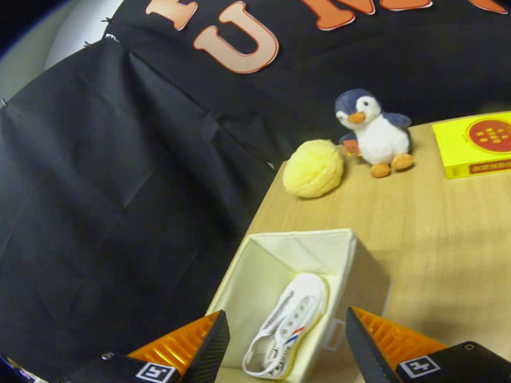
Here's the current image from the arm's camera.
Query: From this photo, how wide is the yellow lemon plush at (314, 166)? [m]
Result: I'd estimate 0.136 m.
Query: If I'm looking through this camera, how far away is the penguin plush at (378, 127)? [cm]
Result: The penguin plush at (378, 127) sits about 42.0 cm away.
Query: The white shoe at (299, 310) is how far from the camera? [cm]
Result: 35.0 cm or so.
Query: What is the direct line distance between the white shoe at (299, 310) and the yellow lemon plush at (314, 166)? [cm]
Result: Roughly 34.2 cm.
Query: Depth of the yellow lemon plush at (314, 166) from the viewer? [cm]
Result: Estimated at 50.8 cm.
